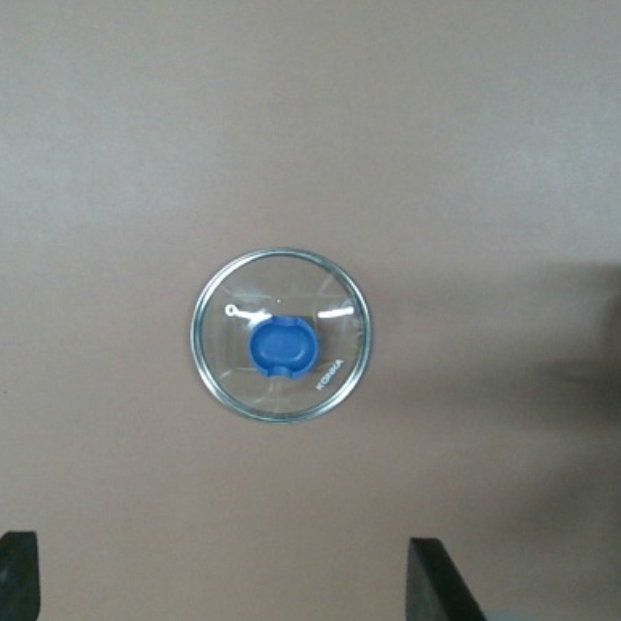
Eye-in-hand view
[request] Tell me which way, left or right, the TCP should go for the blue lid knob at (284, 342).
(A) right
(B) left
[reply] A
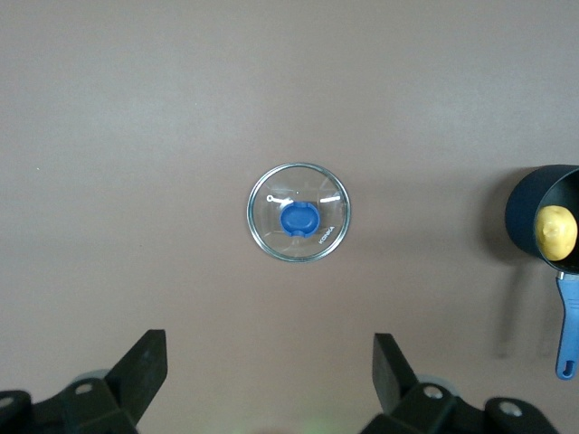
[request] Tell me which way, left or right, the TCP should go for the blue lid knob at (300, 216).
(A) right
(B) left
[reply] A
